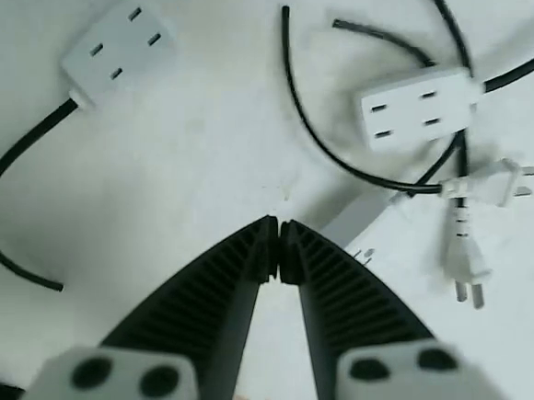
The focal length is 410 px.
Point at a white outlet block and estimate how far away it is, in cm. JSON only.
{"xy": [420, 109], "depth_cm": 18.3}
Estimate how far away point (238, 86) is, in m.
0.199
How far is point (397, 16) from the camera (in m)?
0.192
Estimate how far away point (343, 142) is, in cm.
20.9
